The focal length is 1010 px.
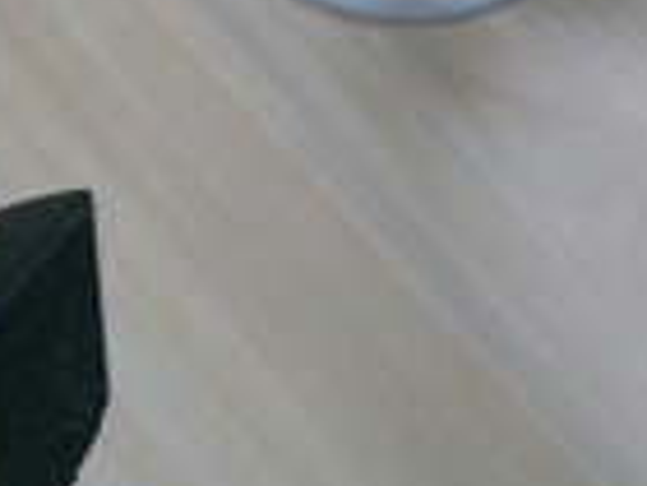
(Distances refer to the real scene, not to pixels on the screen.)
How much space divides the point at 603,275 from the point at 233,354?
0.107 m

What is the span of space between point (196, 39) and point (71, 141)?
1.95 inches

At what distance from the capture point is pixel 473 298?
11.19 inches

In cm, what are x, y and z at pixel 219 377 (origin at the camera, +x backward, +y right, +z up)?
(-28.2, -2.8, -3.6)

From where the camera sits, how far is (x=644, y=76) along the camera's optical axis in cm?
30.2

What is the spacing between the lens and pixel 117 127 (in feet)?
1.013

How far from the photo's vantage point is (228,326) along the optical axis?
28.7cm

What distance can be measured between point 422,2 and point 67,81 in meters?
0.114

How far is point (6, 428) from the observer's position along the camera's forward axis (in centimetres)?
8.0

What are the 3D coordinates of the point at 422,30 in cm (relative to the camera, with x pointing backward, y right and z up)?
(-31.2, 3.2, 6.7)

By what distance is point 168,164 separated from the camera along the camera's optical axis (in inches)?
11.95

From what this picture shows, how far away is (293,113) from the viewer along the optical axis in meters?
0.306

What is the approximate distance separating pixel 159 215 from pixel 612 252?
0.433 ft

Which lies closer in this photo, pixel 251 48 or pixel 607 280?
pixel 607 280

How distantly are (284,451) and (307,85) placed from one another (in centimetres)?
11.0

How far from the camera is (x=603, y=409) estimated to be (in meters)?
0.272

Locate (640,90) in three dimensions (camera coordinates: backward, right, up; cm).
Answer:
(-30.1, 9.8, 4.7)

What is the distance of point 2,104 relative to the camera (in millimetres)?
314
